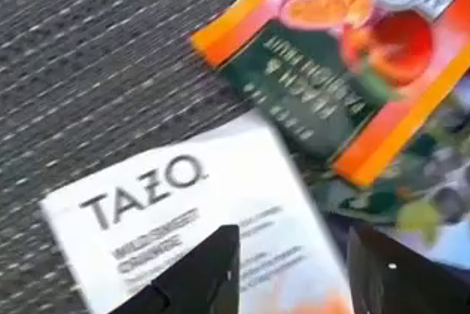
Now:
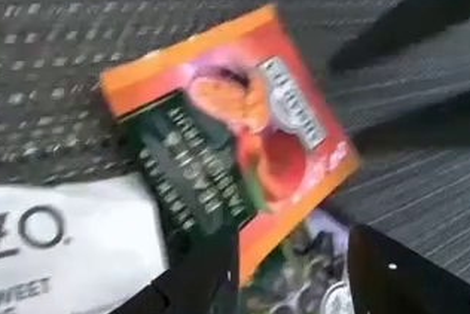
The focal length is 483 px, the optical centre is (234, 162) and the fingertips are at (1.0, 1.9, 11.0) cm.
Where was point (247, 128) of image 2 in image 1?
[349, 25]
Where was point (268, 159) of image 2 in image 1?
[382, 47]
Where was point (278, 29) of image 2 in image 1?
out of view
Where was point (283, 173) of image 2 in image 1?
[406, 54]
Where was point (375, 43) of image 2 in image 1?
out of view
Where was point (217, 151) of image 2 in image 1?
[321, 59]
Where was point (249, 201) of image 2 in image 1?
[369, 95]
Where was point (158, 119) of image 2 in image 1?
[255, 54]
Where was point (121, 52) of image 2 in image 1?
[216, 11]
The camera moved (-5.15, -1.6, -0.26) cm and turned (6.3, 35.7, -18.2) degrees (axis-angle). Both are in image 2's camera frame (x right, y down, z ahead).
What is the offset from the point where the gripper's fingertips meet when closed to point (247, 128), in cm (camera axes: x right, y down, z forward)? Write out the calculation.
Match in image 1: (349, 25)
Lens distortion: small
Without the rotation = (349, 25) rotated by (-6.3, -35.7, 18.2) degrees = (72, 72)
Disparity in x = 72 − 247 = -175 px
Pixels from centre = 72 − 234 = -162 px
Depth = (focal length × move right − pixels from centre × move ahead) / disparity = (483 × (-5.15) − (-162) × (-0.26)) / (-175) = (-2487.45 − 42.12) / (-175) = -2529.57 / (-175) = 14.5 cm
Right of the camera = (x − centre x) × depth / focal length = (247 − 234) × 14.5 / 483 = 0.4 cm
Down from the camera = (y − centre y) × depth / focal length = (128 − 162) × 14.5 / 483 = -1.0 cm
Offset = (right, down, depth) − fingertips = (0.4, -1.0, 14.5) − (1.0, 1.9, 11.0) = (-0.6, -2.9, 3.5) cm
Would the fingertips close on that exact spot? no
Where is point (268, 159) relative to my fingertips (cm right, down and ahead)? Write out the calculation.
Match in image 1: (382, 47)
Lens distortion: small
Without the rotation = (382, 47) rotated by (-6.3, -35.7, 18.2) degrees = (96, 106)
Disparity in x = 96 − 268 = -172 px
Pixels from centre = 96 − 234 = -138 px
Depth = (focal length × move right − pixels from centre × move ahead) / disparity = (483 × (-5.15) − (-138) × (-0.26)) / (-172) = (-2487.45 − 35.88) / (-172) = -2523.33 / (-172) = 14.7 cm
Right of the camera = (x − centre x) × depth / focal length = (268 − 234) × 14.7 / 483 = 1.0 cm
Down from the camera = (y − centre y) × depth / focal length = (159 − 162) × 14.7 / 483 = -0.1 cm
Offset = (right, down, depth) − fingertips = (1.0, -0.1, 14.7) − (1.0, 1.9, 11.0) = (0.0, -2.0, 3.7) cm
Would the fingertips close on that exact spot? no
